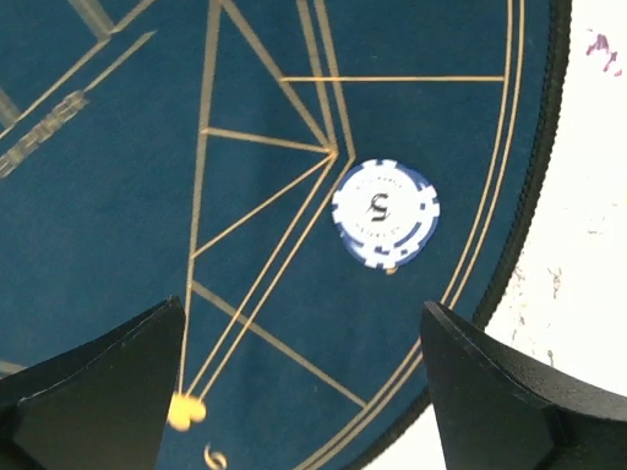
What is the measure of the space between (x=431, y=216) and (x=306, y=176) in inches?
2.30

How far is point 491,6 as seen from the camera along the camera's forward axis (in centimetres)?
19.4

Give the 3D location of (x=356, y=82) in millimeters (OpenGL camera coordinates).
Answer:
(19, 65, -207)

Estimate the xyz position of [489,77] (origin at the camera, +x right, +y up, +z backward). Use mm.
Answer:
(73, 65, -199)

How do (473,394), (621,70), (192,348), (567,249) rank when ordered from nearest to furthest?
(473,394)
(621,70)
(567,249)
(192,348)

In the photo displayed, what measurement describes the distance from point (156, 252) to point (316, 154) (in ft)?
0.305

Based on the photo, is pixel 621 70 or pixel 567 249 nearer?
pixel 621 70

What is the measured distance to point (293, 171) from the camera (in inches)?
8.63

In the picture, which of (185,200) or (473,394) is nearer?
(473,394)

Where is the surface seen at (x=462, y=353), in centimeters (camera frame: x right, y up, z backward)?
(3.3, -2.6, -10.5)

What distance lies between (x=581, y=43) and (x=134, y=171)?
20.3 centimetres

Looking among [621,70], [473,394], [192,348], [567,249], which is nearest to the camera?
[473,394]

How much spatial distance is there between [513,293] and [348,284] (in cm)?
7.9

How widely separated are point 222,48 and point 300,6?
0.124ft

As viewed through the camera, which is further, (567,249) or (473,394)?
(567,249)

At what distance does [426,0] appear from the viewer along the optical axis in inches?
7.70

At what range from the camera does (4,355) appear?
0.862 ft

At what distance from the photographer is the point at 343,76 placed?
207 millimetres

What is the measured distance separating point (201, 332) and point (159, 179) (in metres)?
0.079

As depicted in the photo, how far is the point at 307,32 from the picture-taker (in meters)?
0.204

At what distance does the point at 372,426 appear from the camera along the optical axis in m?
0.247

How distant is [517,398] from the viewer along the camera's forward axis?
7.6 centimetres

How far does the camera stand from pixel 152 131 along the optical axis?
222mm
